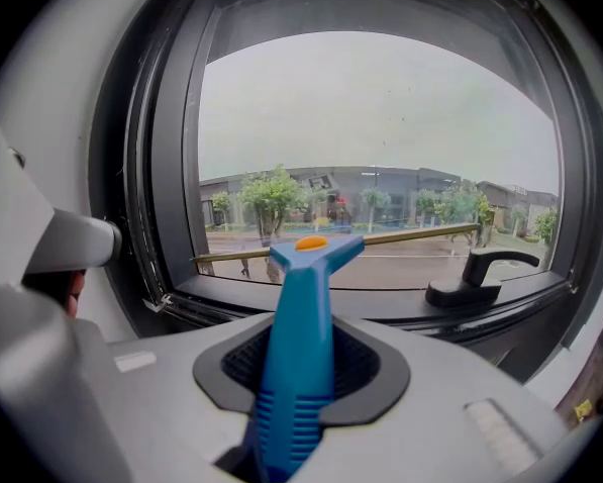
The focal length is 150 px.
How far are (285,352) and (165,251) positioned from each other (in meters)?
0.203

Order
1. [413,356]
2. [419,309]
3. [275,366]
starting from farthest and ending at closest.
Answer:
[419,309]
[275,366]
[413,356]

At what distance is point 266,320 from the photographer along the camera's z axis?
85 mm

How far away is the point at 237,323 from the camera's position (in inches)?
3.15

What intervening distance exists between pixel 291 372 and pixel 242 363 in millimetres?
25

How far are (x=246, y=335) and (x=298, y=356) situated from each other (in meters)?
0.028

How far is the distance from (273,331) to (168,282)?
19.2 centimetres

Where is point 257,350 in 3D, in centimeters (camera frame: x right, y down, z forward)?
(-2.5, 6.0, 7.2)

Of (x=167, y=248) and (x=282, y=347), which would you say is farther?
(x=167, y=248)

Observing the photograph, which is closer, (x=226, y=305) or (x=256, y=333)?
(x=256, y=333)

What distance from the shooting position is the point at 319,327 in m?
0.074

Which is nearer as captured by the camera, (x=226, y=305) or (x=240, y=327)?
(x=240, y=327)

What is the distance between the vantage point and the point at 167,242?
0.548ft

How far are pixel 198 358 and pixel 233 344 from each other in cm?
1.8

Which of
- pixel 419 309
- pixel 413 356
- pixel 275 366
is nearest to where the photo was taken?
pixel 413 356

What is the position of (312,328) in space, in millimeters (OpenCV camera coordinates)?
(6, 46, 73)

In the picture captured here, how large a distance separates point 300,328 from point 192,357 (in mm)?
52

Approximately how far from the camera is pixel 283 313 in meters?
0.081

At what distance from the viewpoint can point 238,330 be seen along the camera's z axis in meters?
0.072

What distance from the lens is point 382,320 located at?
0.130 metres

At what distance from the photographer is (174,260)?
0.177m

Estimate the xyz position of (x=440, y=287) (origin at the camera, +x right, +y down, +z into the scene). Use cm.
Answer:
(15.6, 5.2, 13.1)

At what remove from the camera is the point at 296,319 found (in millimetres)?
77
